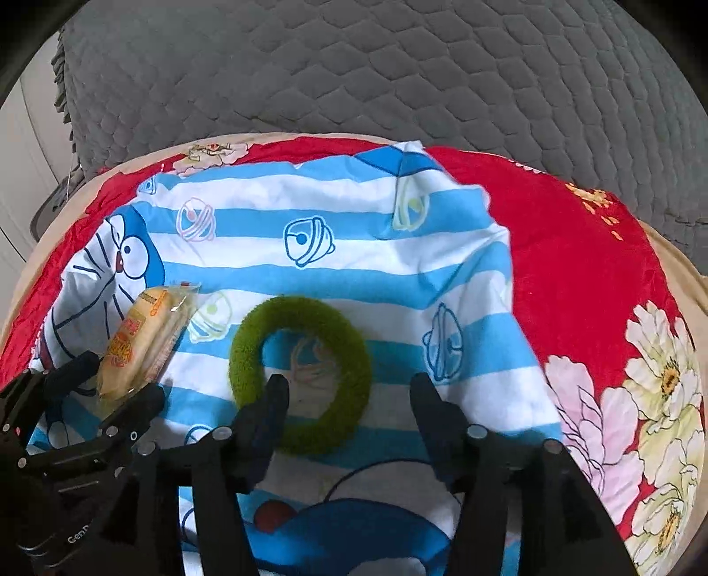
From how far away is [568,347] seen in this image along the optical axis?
139 mm

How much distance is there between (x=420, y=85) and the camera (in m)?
0.257

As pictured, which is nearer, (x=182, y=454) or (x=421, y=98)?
(x=182, y=454)

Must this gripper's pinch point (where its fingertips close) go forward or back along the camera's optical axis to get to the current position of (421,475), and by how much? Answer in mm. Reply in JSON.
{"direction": "back", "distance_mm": 20}

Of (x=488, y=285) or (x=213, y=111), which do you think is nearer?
(x=488, y=285)

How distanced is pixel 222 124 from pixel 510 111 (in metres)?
0.426

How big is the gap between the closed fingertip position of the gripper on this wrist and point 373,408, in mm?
16

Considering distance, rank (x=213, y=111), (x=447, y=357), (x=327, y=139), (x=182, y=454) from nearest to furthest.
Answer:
1. (x=182, y=454)
2. (x=447, y=357)
3. (x=327, y=139)
4. (x=213, y=111)

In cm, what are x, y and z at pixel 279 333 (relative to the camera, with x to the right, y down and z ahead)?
(-4.1, 1.4, 15.0)

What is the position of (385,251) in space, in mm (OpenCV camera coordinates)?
(21, -37, 169)

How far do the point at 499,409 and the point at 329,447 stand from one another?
0.075 metres

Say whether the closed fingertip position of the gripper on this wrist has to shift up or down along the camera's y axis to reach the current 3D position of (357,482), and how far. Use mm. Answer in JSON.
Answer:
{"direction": "down", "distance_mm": 46}

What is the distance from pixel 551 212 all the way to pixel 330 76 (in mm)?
313

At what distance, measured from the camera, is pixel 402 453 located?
11.8cm

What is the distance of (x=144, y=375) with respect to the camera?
0.401 ft

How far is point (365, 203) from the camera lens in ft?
0.511

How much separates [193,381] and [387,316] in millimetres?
121

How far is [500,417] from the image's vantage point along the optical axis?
0.274ft

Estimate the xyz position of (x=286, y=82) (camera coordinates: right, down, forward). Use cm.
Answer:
(-9.1, -31.1, 26.8)

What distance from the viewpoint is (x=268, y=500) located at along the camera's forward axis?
0.107 meters

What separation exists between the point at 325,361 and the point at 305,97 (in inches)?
13.89

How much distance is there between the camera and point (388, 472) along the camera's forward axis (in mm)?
113

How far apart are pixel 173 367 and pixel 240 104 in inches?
14.77

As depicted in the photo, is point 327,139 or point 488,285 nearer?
point 488,285

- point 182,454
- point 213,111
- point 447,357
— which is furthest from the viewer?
point 213,111

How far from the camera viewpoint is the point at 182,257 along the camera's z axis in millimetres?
178

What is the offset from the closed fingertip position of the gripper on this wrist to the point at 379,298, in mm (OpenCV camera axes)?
(14, -43, 29)
